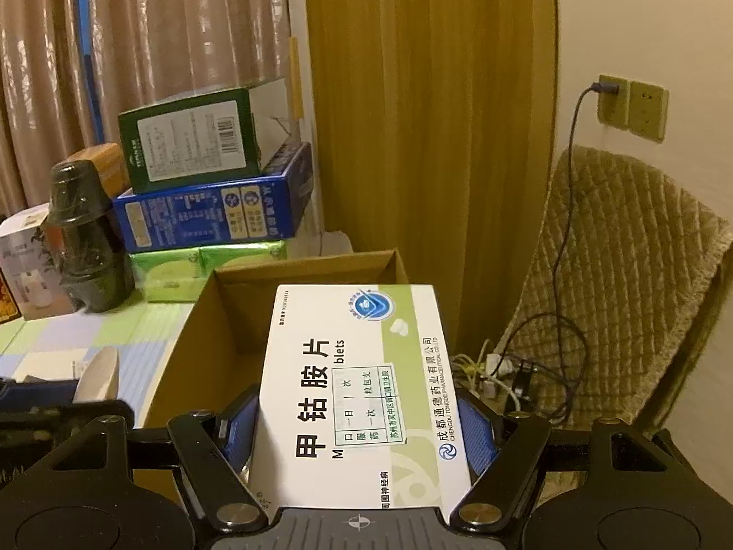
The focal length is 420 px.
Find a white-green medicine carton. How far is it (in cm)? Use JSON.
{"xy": [360, 382], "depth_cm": 12.9}
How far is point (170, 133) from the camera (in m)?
0.476
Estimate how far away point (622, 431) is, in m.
0.074
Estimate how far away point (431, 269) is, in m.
0.875
